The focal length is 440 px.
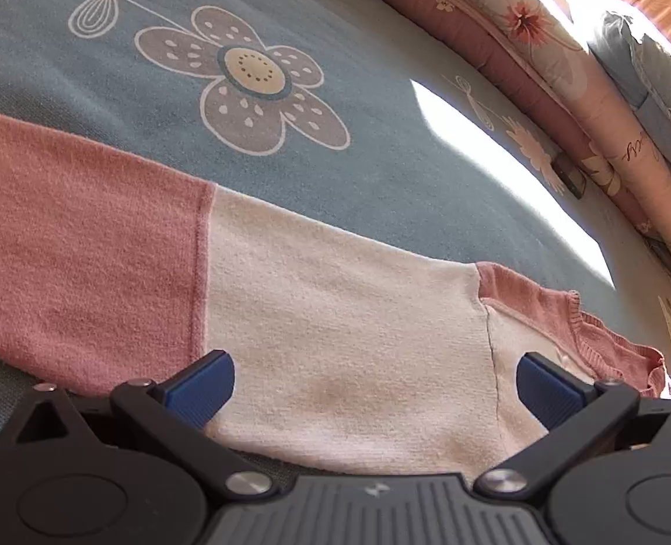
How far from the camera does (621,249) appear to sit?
24.78 inches

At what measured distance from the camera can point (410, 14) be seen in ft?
2.10

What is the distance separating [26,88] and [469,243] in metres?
0.32

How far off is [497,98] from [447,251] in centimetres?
48.7

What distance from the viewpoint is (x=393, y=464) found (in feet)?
0.57

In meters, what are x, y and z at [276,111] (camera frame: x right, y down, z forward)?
(-0.042, -0.111, 0.285)

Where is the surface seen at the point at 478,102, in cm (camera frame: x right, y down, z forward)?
(20.0, -24.2, 56.2)

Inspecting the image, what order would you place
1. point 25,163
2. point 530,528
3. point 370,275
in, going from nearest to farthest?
point 530,528 < point 25,163 < point 370,275

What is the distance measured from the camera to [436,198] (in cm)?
33.6

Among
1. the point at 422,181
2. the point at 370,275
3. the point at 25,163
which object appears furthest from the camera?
the point at 422,181

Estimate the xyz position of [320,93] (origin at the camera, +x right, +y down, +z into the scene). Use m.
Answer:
(-0.014, -0.143, 0.328)

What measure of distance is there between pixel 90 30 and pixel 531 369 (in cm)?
30.6

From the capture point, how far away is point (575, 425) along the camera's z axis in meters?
0.07

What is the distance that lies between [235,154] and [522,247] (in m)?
0.28

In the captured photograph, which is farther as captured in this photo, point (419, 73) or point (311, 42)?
point (419, 73)

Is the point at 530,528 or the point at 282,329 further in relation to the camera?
the point at 282,329

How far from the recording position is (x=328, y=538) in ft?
0.17

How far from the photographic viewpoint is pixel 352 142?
0.32 meters

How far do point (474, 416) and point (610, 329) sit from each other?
0.31 m

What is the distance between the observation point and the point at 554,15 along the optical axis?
0.59 metres

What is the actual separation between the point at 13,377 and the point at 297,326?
0.12m

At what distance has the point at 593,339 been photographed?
0.37 metres
